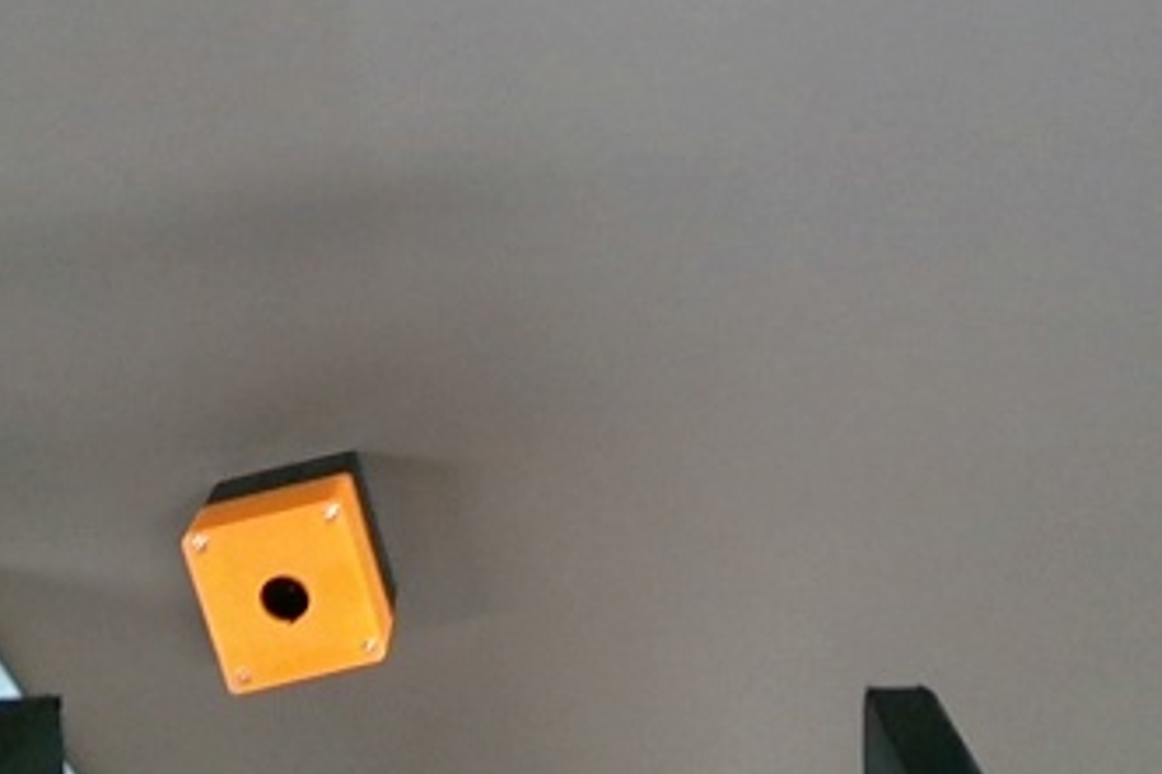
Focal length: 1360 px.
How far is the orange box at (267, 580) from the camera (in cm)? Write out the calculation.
Actual span ~ 8.0 cm
Opposite edges: (199, 598), (379, 553)
Apparent span = sqrt((379 - 199)**2 + (598 - 553)**2) = 186 px
Depth = focal length * actual span / apparent span = 1360 * 8.0 / 186 = 58.5 cm
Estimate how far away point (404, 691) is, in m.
0.665
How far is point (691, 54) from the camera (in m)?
0.609
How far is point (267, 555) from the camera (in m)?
0.586
